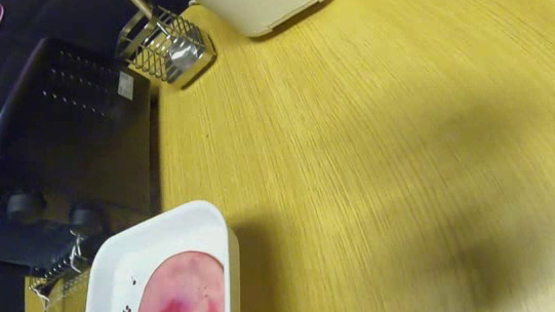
### How far away does the wooden table located at (439, 181) sit from the point where this was shot, in cm? Leave out the unit.
18.6

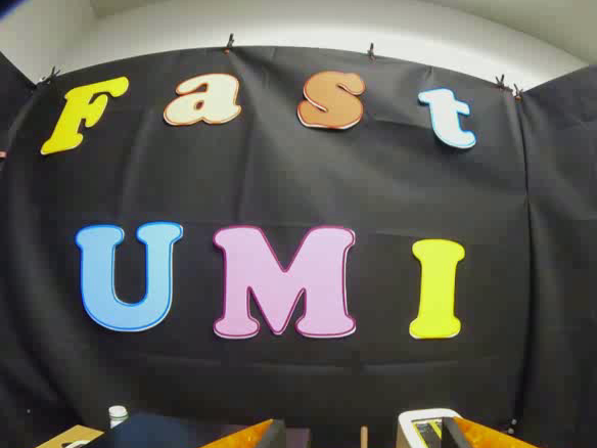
### How far away does the spot at (153, 323) sit from the point where this was shot, in cm? Leave out the unit.
79.8

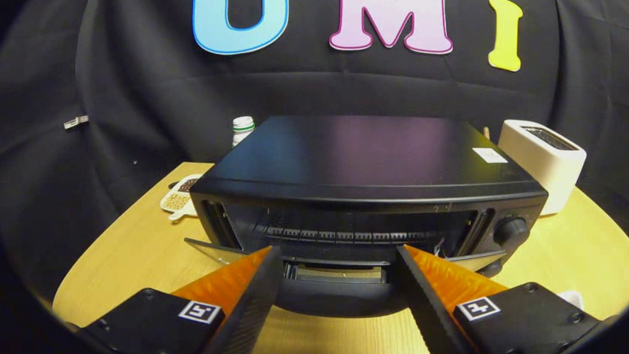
### How far away does the black toaster oven located at (373, 186) sit from the point where this was shot, in cm? Leave out the unit.
18.8

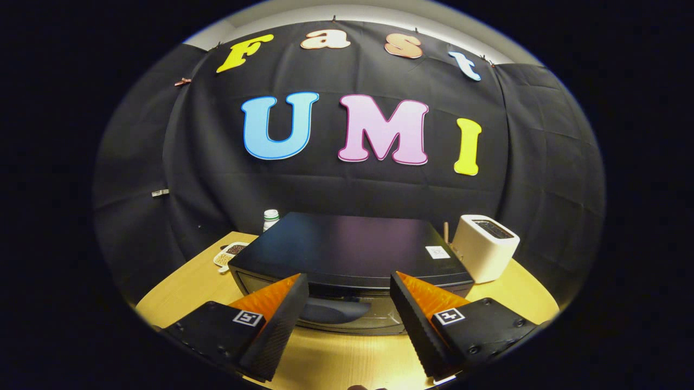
### How far away does the white toaster located at (484, 248) sit from the point where this was shot, in cm? Leave out the unit.
34.7

